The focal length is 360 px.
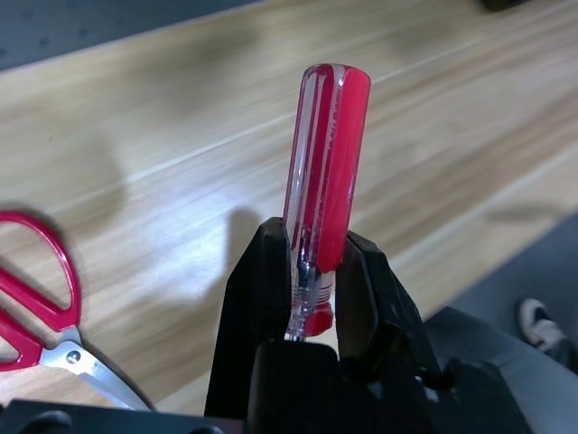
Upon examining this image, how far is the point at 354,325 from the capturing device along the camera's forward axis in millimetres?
92

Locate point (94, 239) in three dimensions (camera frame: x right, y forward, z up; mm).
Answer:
(-128, 237, -13)

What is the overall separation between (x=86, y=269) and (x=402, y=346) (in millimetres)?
220

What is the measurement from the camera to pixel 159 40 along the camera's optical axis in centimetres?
26.9

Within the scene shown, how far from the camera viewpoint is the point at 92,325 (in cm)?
22.5

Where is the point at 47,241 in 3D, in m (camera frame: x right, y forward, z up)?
(-0.156, 0.232, -0.015)

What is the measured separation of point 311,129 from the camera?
102 millimetres

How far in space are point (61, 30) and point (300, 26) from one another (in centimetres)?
17.9

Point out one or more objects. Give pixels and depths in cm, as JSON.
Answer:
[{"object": "red-handled screwdriver", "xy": [324, 172], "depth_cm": 10.3}, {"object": "red-handled scissors", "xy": [37, 312], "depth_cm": 21.5}]

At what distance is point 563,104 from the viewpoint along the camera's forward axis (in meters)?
0.335

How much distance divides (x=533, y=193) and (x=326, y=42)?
0.722 ft

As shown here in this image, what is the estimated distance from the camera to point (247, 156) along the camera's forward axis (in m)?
0.268

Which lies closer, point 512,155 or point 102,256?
point 102,256

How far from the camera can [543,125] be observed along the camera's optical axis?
1.065 feet

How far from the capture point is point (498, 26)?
34.4 centimetres

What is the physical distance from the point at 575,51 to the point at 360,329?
0.427 metres
